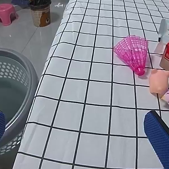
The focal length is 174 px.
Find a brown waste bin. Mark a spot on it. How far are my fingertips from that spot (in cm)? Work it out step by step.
Where the fingertips would meet: pixel (75, 107), depth ≈ 13.1 cm
Brown waste bin: pixel (40, 12), depth ≈ 176.2 cm
Forward = object depth − fingertip depth = 176.2 − 13.1 = 163.1 cm
Right of the fingertips ≈ -36.9 cm
Down from the fingertips ≈ -56.4 cm
Total distance = √(forward² + right² + down²) = √(163.1² + (-36.9)² + (-56.4)²) = 176.5 cm
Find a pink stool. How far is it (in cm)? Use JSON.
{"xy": [4, 13], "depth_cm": 187.7}
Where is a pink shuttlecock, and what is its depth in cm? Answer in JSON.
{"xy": [133, 54], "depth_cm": 29.5}
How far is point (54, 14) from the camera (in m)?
2.096
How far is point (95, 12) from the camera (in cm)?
47.9
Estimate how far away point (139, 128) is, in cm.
21.7
